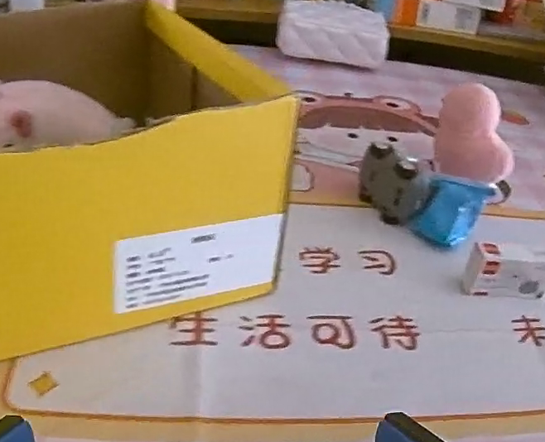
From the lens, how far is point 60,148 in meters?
0.233

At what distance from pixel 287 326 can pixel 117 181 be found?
0.402 ft

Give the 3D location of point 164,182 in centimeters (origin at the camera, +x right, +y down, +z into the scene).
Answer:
(-4.7, -1.7, 26.7)

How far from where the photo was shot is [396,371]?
301 millimetres

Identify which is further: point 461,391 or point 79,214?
point 461,391

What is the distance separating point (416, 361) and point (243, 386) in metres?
0.092

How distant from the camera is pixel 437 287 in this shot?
36.3 cm

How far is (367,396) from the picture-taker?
0.286 m

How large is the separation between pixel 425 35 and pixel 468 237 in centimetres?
41.9

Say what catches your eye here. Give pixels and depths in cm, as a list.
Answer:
- pink plush pig (40, 117): 32.2 cm
- yellow box (40, 233): 24.8 cm

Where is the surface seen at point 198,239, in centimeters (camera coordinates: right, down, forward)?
(-3.5, 0.9, 29.4)

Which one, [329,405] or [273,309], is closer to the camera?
[329,405]

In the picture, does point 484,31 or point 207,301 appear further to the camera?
point 484,31

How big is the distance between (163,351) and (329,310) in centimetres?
9.5

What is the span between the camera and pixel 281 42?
0.669 m

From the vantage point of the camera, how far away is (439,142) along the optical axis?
0.455 metres

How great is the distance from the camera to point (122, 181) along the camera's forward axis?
25.6 cm

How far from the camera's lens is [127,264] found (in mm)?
280
